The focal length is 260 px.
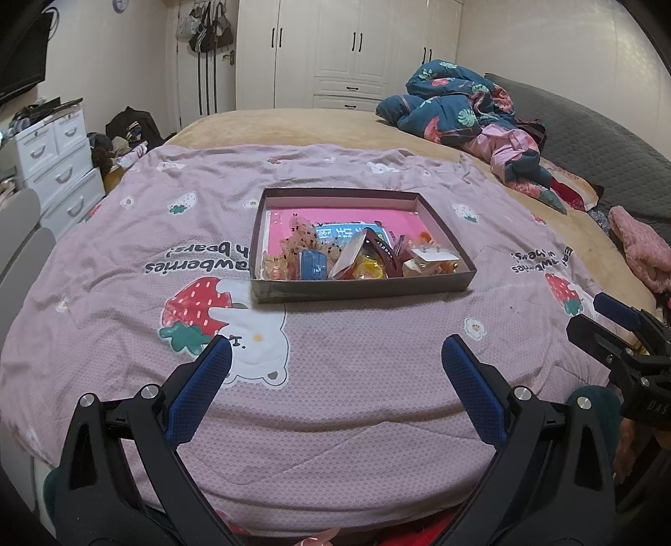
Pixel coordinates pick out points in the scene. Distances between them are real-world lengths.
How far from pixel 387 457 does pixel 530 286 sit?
0.365 metres

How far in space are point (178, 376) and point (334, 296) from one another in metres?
0.239

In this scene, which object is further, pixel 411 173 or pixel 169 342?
pixel 411 173

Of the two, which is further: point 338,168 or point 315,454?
point 338,168

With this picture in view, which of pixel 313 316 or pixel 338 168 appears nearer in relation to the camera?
pixel 313 316

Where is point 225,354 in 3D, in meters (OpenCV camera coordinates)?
(-0.049, 0.038, 0.103)

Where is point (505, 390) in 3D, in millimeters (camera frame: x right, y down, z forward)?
(58, 42, 66)

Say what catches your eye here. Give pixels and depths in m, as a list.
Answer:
- bed (294,126): 1.019 m

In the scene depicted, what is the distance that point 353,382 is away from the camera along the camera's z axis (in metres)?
0.230

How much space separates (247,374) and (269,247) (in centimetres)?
20.0

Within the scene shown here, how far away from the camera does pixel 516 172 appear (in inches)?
29.97

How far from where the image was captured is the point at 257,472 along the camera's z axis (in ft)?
0.509

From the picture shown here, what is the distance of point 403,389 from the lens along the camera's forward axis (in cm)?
22.7

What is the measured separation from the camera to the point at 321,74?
6.757ft

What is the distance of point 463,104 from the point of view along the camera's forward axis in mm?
974

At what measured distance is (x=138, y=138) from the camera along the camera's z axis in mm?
1406

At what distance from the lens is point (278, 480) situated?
6.03 inches

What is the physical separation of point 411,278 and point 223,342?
9.74 inches
